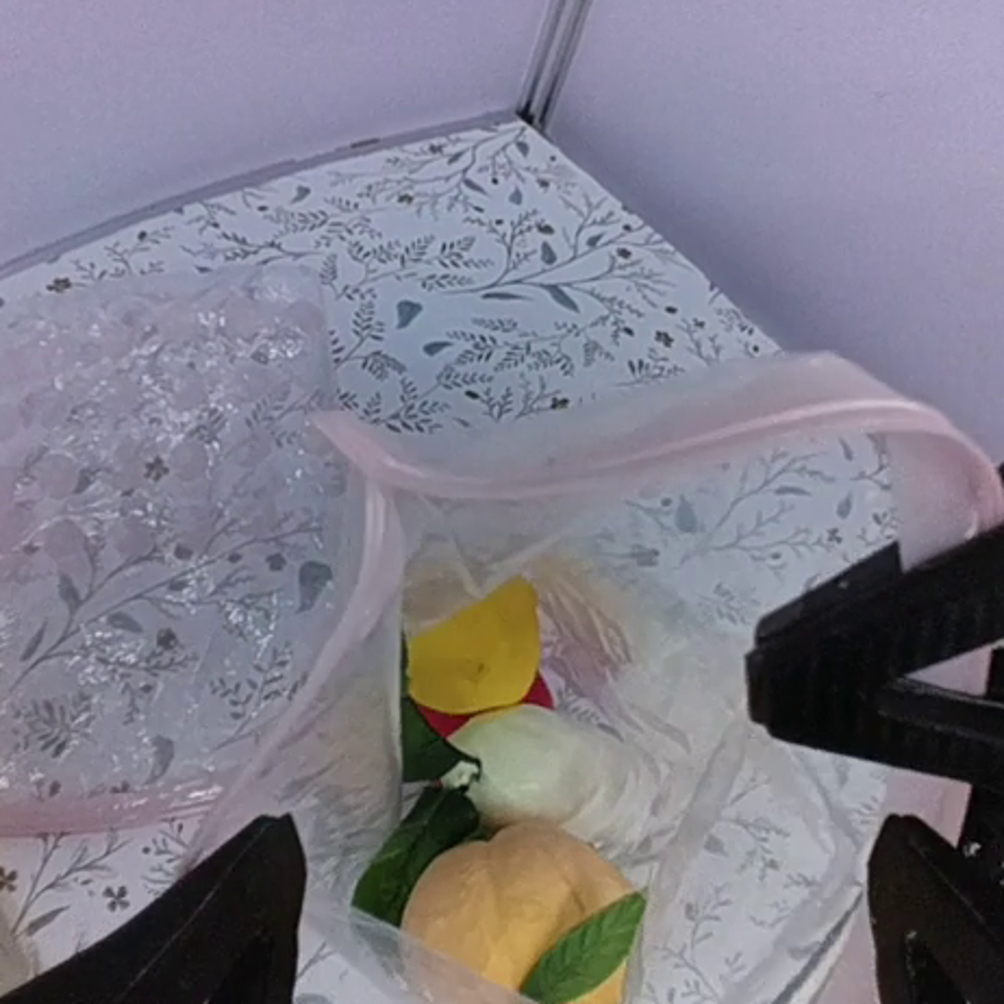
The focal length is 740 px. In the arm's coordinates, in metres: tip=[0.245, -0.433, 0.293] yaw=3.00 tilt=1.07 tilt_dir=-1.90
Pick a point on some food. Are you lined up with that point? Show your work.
Food: at (500, 898)
Where the gripper would land, going straight down: (450, 892)
Gap right in the picture ≈ 0.013 m
Gap up in the picture ≈ -0.001 m
Picture right, in the arm's axes = (cos(yaw), sin(yaw)) = (cos(3.00), sin(3.00)) = (-0.990, 0.141)
Picture up, in the arm's axes = (-sin(yaw), cos(yaw)) = (-0.141, -0.990)
Move = gap right · picture right + gap up · picture up = 0.013 · (-0.990, 0.141) + (-0.001) · (-0.141, -0.990) = (-0.013, 0.003) m
New position = tip + move = (0.245, -0.433) + (-0.013, 0.003) = (0.232, -0.430) m
Length of the move = √((-0.013)² + 0.003²) = 0.013 m
Lined up (within 0.02 m)? 0.013 < 0.02, so yes
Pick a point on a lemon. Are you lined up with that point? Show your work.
Lemon: at (472, 661)
Where the gripper would land, going straight down: (450, 892)
Gap right in the picture ≈ 0.008 m
Gap up in the picture ≈ 0.086 m
Picture right, in the arm's axes = (cos(yaw), sin(yaw)) = (cos(3.00), sin(3.00)) = (-0.990, 0.141)
Picture up, in the arm's axes = (-sin(yaw), cos(yaw)) = (-0.141, -0.990)
Move = gap right · picture right + gap up · picture up = 0.008 · (-0.990, 0.141) + 0.086 · (-0.141, -0.990) = (-0.020, -0.084) m
New position = tip + move = (0.245, -0.433) + (-0.020, -0.084) = (0.225, -0.517) m
Length of the move = √((-0.020)² + (-0.084)²) = 0.086 m
Lined up (within 0.02 m)? 0.086 ≥ 0.02, so no
